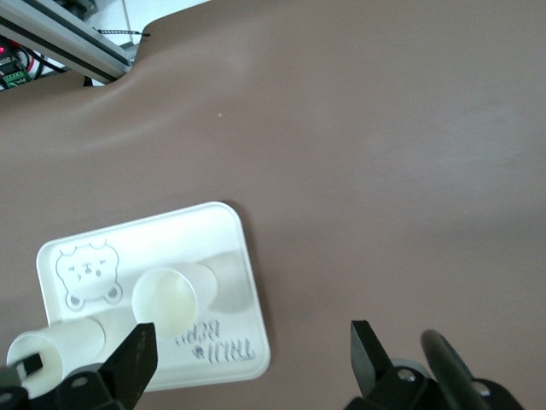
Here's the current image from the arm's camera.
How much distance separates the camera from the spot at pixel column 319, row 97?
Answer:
0.392m
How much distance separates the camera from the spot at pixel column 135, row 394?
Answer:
0.126m
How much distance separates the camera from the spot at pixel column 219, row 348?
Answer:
0.421m
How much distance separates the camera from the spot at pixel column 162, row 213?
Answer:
0.435m
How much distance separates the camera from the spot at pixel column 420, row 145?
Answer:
0.370m
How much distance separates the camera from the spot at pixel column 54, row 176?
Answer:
0.470m
